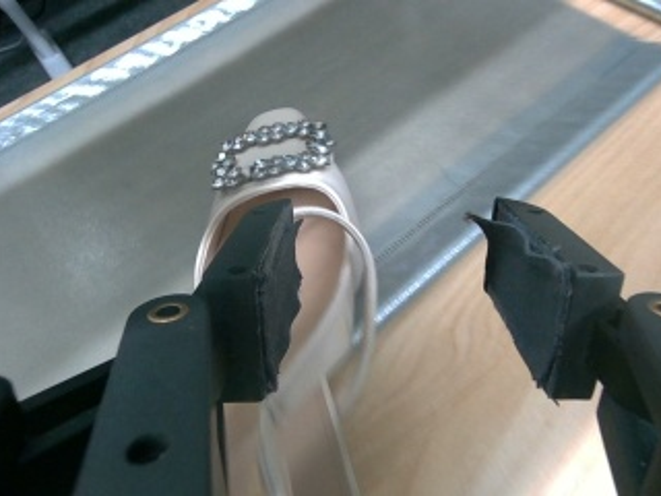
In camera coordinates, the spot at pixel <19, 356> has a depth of 23 cm.
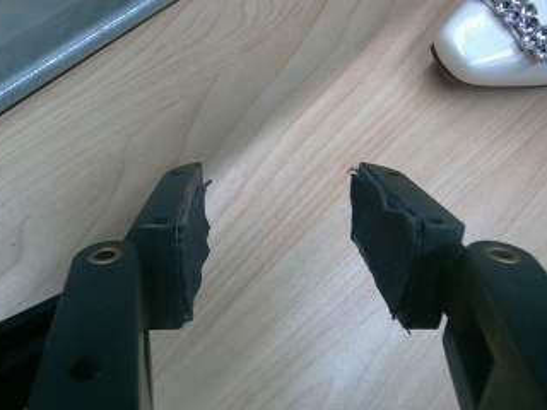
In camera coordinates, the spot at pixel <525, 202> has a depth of 18 cm.
